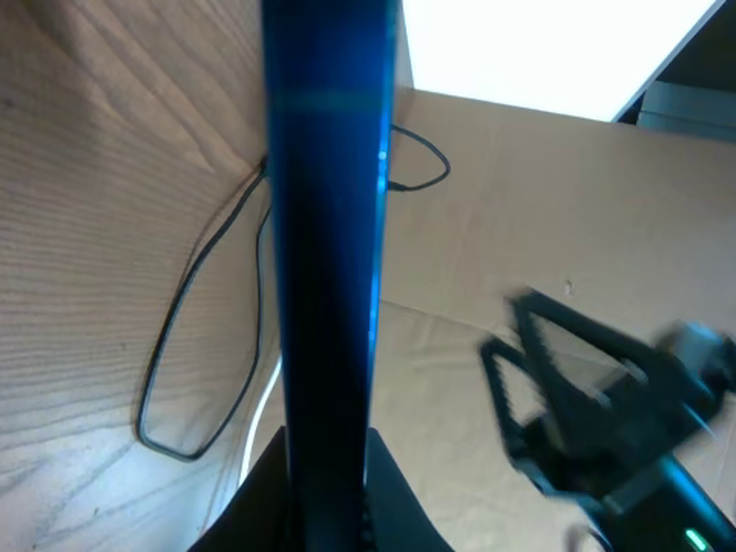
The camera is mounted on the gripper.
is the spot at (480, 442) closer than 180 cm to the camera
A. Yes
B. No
A.
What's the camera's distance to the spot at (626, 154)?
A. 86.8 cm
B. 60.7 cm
A.
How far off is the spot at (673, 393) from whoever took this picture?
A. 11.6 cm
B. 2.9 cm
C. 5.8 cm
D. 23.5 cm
D.
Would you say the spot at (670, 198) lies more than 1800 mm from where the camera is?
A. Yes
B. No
B.
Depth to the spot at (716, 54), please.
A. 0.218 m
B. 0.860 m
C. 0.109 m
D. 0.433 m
B.
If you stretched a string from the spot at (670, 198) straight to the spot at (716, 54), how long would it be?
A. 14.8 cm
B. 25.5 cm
B.
